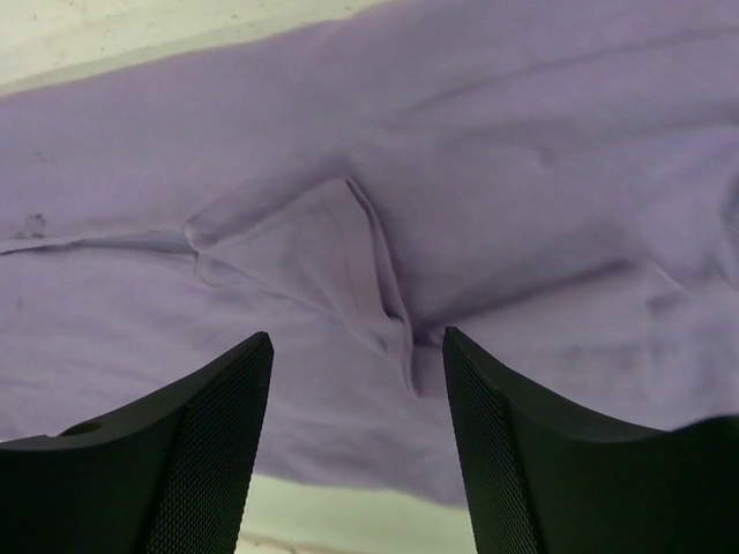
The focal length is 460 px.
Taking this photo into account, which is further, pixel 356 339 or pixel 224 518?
pixel 356 339

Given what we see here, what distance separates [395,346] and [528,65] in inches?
5.21

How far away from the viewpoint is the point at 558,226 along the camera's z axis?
0.182 meters

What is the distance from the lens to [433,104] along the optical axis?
0.177 metres

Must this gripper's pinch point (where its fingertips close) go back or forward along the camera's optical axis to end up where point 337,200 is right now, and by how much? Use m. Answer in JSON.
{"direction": "forward", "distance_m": 0.052}

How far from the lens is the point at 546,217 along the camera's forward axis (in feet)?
0.596

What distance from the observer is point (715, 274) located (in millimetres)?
174

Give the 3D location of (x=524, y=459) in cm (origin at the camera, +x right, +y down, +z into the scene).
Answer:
(2.4, 2.8, 7.0)

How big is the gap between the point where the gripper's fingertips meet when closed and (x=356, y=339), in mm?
77

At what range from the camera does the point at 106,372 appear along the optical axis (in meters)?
0.282

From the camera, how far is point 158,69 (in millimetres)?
200

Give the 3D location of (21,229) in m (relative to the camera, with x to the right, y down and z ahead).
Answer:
(-0.199, -0.030, 0.255)

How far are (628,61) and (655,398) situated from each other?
0.140 m

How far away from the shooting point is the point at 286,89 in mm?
189

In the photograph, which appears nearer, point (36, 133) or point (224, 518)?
point (224, 518)

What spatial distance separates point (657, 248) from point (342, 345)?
5.68 inches

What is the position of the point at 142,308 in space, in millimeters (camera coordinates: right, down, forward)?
(-129, 16, 254)

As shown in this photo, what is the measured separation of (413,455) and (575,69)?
19.5 cm

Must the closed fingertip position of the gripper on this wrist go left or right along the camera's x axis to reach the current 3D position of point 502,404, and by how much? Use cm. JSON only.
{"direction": "right", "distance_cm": 3.0}

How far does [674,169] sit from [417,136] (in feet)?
0.316

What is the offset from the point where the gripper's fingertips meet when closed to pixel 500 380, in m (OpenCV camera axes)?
(0.033, 0.002, -0.051)

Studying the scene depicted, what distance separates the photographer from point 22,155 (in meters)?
0.235

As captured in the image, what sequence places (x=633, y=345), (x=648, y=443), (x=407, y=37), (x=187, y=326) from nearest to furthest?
(x=648, y=443)
(x=407, y=37)
(x=633, y=345)
(x=187, y=326)

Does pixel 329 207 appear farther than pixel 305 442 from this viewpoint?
No

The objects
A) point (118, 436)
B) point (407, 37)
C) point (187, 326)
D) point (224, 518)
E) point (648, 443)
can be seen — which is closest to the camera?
point (648, 443)

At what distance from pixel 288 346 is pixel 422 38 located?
0.155 m

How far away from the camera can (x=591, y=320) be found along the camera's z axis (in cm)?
19.2
